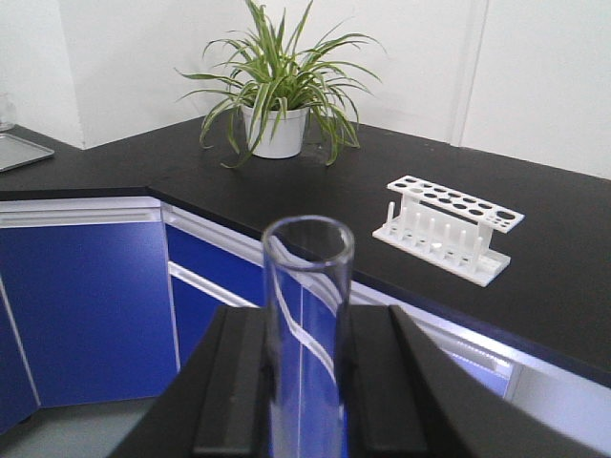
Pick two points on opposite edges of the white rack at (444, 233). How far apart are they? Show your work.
Actual size ≈ 13.8 cm
Edges: (433, 264), (460, 191)
Size in pixels = √((460 - 433)² + (264 - 191)²) = 78 px
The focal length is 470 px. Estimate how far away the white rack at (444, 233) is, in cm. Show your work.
Depth = focal length · actual size / size in pixels = 470 · 13.8 / 78 = 83.2 cm
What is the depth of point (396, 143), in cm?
135.0
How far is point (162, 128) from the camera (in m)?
1.38
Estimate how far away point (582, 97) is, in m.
1.14
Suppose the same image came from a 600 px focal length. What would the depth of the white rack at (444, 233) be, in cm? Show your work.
Depth = focal length · actual size / size in pixels = 600 · 13.8 / 78 = 106.2 cm
